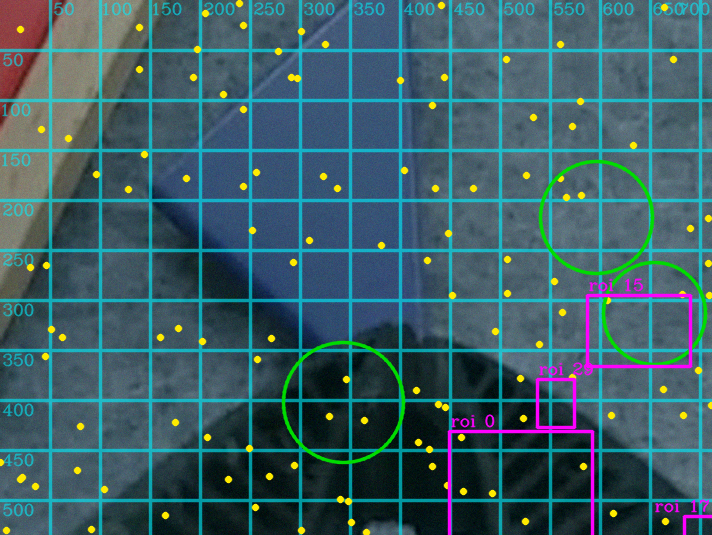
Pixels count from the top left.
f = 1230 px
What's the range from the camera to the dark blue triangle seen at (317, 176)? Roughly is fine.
16 cm.

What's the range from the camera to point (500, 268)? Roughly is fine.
17 cm.

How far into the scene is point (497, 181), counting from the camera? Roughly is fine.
17 cm.

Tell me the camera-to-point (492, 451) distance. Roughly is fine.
11 cm.

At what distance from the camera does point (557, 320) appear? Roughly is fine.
16 cm.

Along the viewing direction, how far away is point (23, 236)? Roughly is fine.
16 cm.

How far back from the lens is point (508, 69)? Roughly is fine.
17 cm.

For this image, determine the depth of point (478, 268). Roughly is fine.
17 cm.

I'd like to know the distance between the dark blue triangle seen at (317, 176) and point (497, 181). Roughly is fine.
3 cm.

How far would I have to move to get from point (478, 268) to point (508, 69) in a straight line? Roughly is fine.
3 cm.

